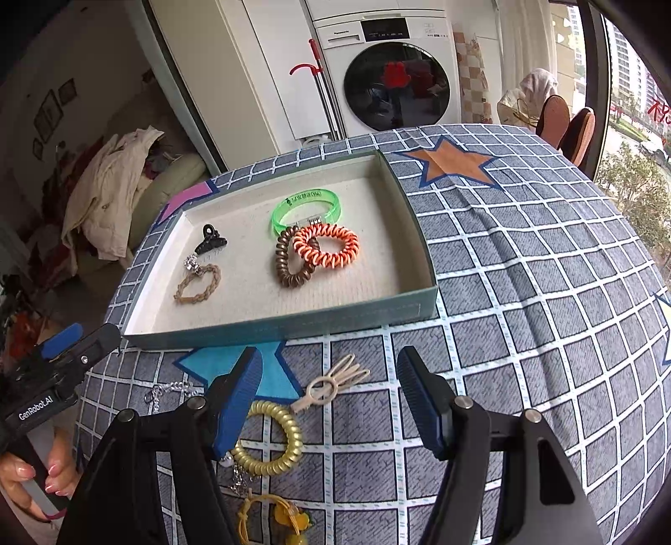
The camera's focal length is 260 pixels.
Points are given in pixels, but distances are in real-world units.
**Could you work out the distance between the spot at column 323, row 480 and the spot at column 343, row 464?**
1.7 centimetres

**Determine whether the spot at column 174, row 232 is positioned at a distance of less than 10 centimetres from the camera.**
No

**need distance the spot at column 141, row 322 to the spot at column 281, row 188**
23.8 centimetres

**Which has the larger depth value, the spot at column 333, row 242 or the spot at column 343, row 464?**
The spot at column 333, row 242

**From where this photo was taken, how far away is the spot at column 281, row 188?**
31.6 centimetres

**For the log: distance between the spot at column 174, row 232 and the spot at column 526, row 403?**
42.2 centimetres

